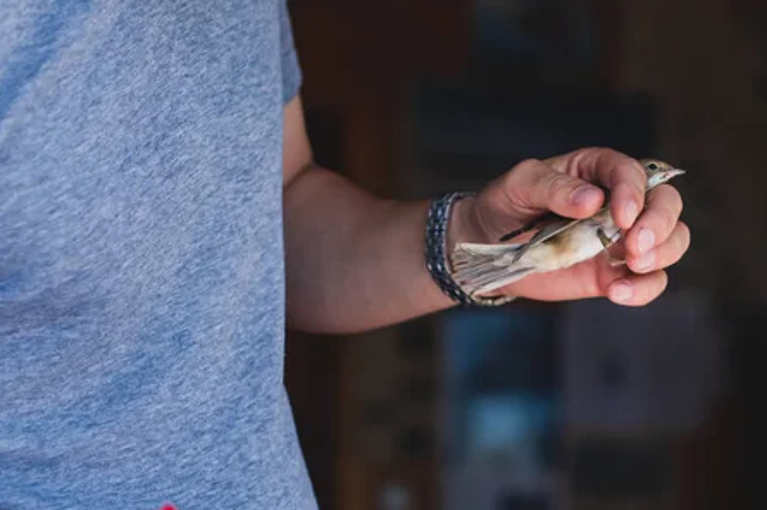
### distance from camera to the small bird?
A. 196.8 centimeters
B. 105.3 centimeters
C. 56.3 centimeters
B

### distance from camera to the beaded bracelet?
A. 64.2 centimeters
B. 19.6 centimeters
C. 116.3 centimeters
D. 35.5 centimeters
C

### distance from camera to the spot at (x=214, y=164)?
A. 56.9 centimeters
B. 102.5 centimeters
B

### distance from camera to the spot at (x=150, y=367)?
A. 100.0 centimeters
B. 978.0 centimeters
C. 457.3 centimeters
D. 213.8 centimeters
A

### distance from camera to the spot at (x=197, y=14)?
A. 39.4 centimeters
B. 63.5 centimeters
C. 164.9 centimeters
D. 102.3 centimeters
D

